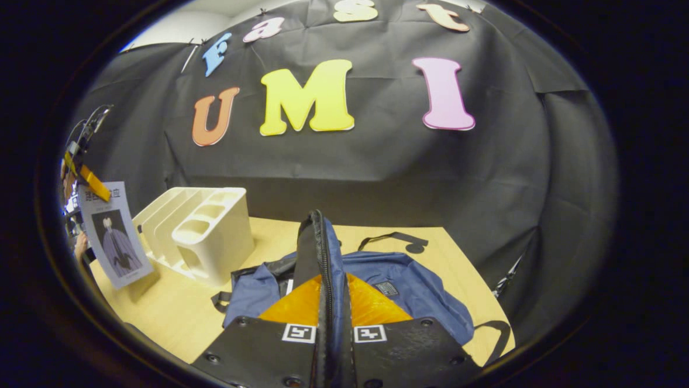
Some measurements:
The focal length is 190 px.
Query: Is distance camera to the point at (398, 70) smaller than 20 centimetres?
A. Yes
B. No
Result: B. No
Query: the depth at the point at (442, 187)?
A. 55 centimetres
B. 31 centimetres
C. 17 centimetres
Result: A. 55 centimetres
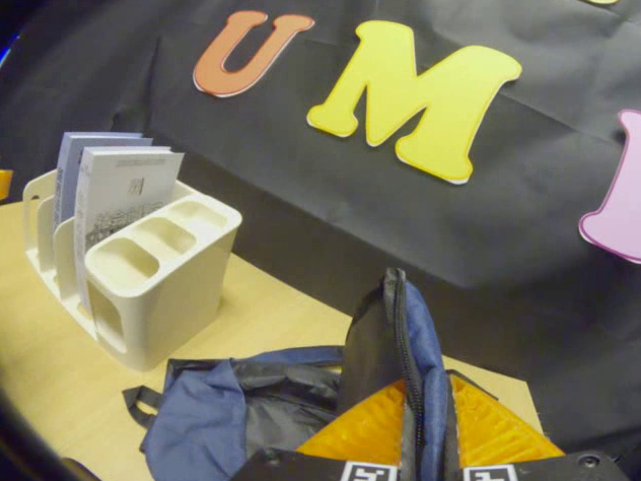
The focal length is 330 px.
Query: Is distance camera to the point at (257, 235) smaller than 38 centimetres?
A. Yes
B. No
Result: B. No
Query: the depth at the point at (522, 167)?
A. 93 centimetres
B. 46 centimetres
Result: B. 46 centimetres
